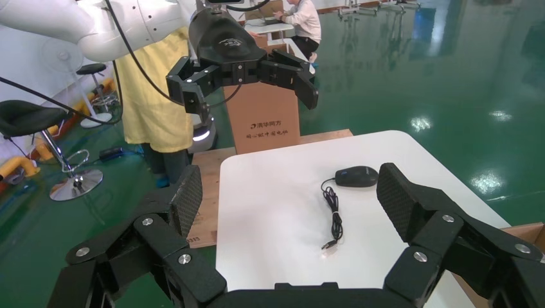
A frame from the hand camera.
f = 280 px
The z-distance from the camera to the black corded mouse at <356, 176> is 66.9 cm.
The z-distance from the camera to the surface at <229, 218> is 60.1 cm.
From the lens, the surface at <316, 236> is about 55.1 cm away.
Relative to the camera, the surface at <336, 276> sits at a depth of 47.6 cm.
